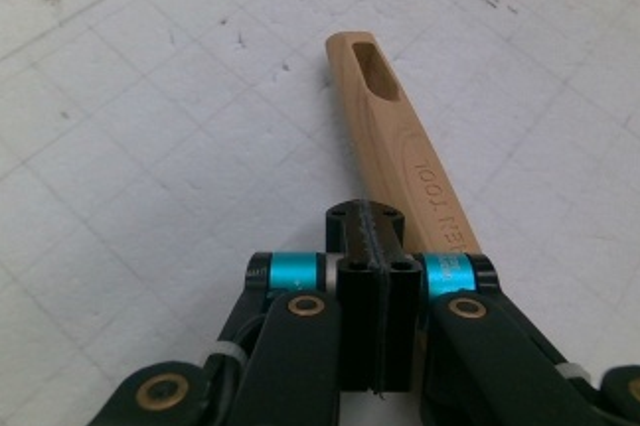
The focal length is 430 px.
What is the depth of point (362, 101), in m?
0.101
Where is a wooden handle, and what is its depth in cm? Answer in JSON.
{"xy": [407, 184], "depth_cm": 9.3}
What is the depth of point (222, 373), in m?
0.062
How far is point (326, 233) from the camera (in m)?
0.094
